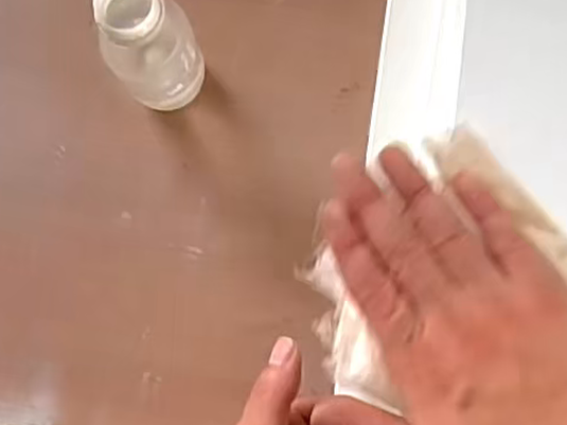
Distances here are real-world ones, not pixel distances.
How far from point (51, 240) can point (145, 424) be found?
15.9 cm

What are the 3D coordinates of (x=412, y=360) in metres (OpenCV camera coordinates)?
(0.057, 0.066, 0.342)

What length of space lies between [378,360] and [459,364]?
4.2 centimetres

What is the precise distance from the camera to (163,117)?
581mm

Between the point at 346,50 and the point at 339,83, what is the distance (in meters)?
0.025

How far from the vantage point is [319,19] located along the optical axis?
59.2 centimetres

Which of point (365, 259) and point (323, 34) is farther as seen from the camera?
point (323, 34)

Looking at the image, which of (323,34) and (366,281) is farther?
(323,34)

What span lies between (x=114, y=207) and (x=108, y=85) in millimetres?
94

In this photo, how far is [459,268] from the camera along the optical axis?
0.350 meters

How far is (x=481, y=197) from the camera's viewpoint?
36.0 centimetres

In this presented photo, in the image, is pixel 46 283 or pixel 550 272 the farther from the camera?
pixel 46 283

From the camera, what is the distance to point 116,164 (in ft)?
1.918

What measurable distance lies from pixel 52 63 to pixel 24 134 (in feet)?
0.195

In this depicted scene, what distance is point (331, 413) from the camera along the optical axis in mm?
344

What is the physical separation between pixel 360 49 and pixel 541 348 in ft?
1.050

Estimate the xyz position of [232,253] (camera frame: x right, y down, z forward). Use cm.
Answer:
(-3.9, 3.2, 58.4)

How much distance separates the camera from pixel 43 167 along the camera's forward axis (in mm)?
588

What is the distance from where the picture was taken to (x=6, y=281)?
0.583m

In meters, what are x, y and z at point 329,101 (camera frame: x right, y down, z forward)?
(0.035, -0.085, 0.592)

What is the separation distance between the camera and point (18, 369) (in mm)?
578
